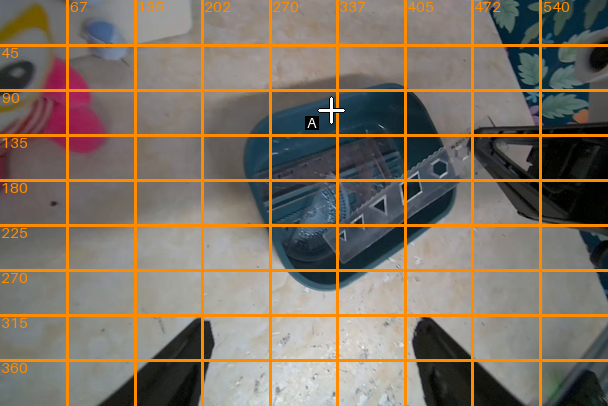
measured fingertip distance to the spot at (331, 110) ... 22 cm
